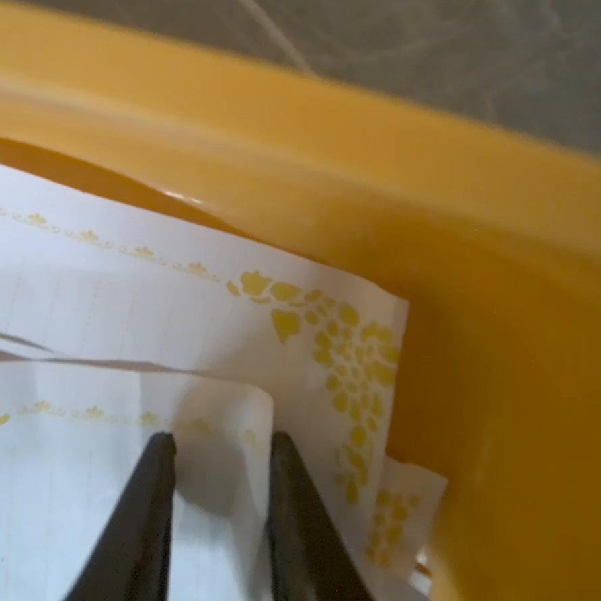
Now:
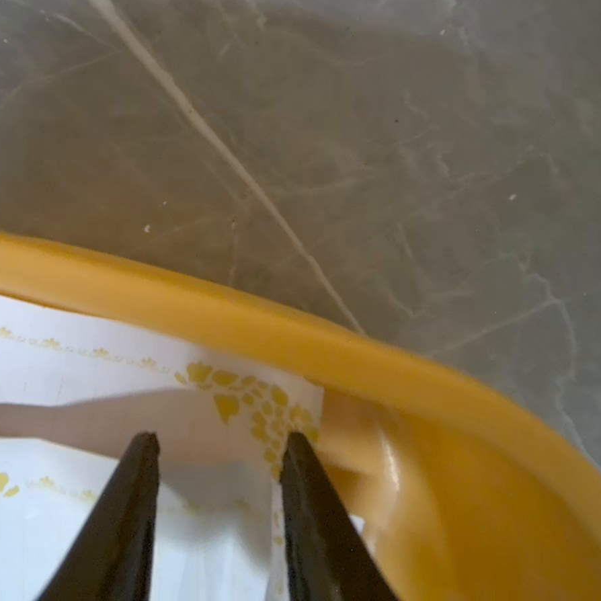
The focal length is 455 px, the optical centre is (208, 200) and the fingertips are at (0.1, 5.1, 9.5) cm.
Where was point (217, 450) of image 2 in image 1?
[270, 371]
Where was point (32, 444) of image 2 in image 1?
[28, 367]
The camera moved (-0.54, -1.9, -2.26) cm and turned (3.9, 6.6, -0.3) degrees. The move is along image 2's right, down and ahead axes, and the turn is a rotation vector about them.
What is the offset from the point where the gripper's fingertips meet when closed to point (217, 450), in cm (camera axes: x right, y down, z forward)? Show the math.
Same point in image 1: (270, 371)
Lens distortion: small, but non-square pixels can throw off triangulation
Depth ≈ 10.4 cm
Right of the camera ≈ 0.2 cm
Down from the camera ≈ 5.3 cm
Offset = (right, down, depth) - fingertips = (0.2, 5.3, 10.4) - (0.1, 5.1, 9.5) = (0.1, 0.2, 0.9) cm
Is that point where the fingertips would close? maybe
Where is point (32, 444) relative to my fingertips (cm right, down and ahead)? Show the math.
Same point in image 1: (28, 367)
Lens distortion: small
Corrected for the turn = (28, 367) rotated by (-3.9, -6.6, 0.3) degrees = (-43, 413)
Shift in x = -43 - 32 = -75 px
Pixels from centre = -43 - 208 = -251 px
Depth = (focal length × move right - pixels from centre × move ahead) / shift = (455 × (-0.54) - (-251) × (-2.26)) / (-75) = (-245.7 - 567.26) / (-75) = -812.96 / (-75) = 10.8 cm
Right of the camera ≈ -4.2 cm
Down from the camera ≈ 5.4 cm
Offset = (right, down, depth) - fingertips = (-4.2, 5.4, 10.8) - (0.1, 5.1, 9.5) = (-4.3, 0.3, 1.3) cm
Is that point where the fingertips would close? maybe
